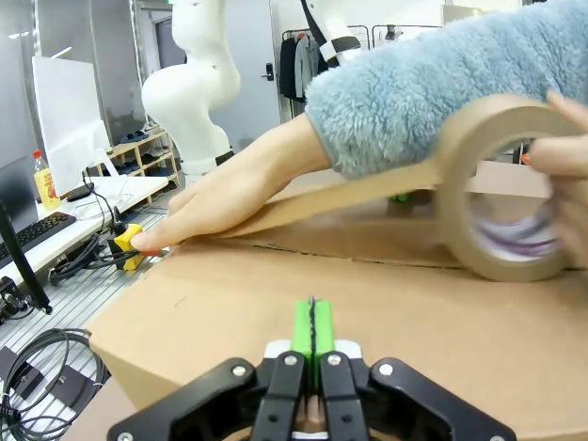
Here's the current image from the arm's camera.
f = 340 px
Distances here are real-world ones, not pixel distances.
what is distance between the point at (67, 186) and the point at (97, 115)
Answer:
approximately 56.6 cm
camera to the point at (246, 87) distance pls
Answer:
approximately 371.9 cm
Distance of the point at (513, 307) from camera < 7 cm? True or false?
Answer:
false
